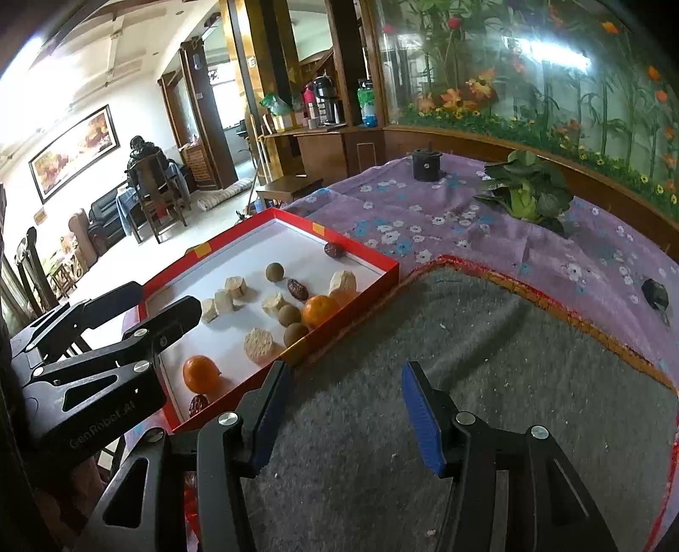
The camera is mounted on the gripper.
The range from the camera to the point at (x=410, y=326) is 0.228 metres.
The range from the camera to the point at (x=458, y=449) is 0.064 metres.
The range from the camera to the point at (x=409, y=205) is 0.410 metres.
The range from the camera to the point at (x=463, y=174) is 0.499 metres.
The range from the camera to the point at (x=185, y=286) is 0.326 metres.
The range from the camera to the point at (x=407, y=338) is 0.220 metres.
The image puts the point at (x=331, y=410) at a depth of 0.180 metres.
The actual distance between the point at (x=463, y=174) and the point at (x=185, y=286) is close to 0.591 metres.
